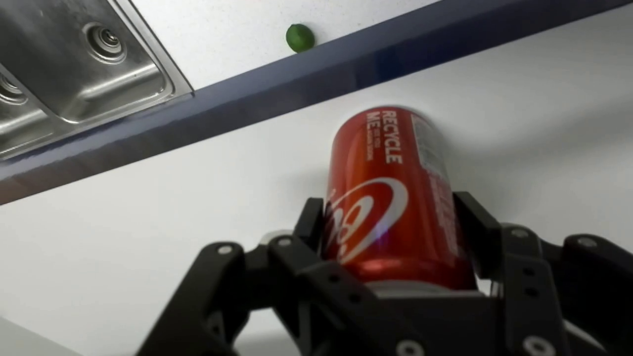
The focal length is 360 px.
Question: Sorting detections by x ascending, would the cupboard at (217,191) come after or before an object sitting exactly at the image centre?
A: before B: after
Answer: A: before

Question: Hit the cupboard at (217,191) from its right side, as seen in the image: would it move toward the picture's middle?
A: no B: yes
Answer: A: no

